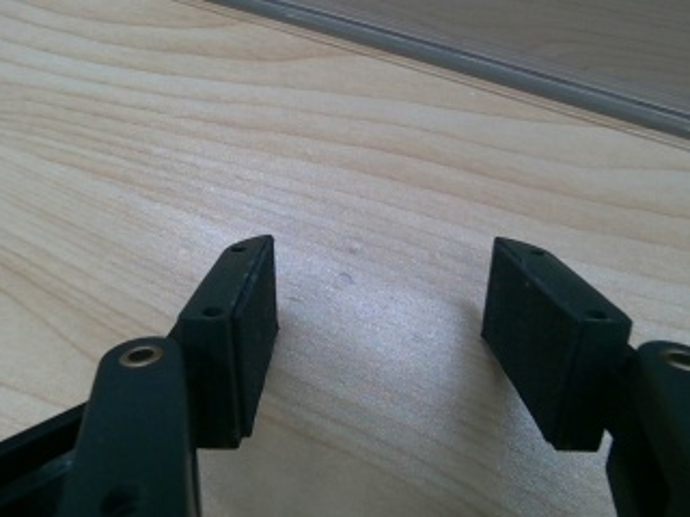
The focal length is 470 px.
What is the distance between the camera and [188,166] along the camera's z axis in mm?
135

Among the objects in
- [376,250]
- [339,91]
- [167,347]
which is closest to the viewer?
[167,347]

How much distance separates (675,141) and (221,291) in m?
0.142

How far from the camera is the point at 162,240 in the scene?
12.3cm

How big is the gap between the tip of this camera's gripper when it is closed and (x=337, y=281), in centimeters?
1.2

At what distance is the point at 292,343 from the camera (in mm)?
110

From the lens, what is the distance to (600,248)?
123 millimetres

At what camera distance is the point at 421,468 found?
9.7cm

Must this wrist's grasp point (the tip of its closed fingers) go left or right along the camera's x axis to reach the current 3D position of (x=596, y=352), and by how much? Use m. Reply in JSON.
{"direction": "right", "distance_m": 0.027}

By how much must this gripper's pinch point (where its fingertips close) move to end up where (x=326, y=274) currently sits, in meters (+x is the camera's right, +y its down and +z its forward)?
(-0.013, -0.002, 0.006)

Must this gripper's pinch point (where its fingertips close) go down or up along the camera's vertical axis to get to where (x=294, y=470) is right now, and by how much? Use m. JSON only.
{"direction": "down", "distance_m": 0.038}

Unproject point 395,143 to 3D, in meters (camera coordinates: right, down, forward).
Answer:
(0.015, -0.034, 0.140)

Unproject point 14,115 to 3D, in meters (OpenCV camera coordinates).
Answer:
(-0.103, -0.045, 0.144)

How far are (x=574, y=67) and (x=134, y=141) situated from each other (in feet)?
0.467

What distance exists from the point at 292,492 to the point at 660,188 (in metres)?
0.126

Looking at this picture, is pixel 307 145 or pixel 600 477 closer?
pixel 600 477

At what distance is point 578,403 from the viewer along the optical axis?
0.070 meters

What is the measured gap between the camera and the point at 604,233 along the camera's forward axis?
125mm

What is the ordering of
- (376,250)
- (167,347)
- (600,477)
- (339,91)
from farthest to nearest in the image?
(339,91) > (376,250) > (600,477) > (167,347)

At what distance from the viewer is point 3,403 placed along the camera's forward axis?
0.338 ft

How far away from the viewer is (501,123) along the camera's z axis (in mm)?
143

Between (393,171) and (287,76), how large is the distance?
0.168 ft

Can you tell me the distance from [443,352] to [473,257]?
2.7 cm

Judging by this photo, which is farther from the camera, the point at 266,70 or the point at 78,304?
the point at 266,70

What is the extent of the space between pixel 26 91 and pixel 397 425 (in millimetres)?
153

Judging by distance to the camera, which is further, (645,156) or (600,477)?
(645,156)

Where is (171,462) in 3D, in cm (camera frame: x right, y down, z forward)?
(-1.8, 2.1, 4.8)
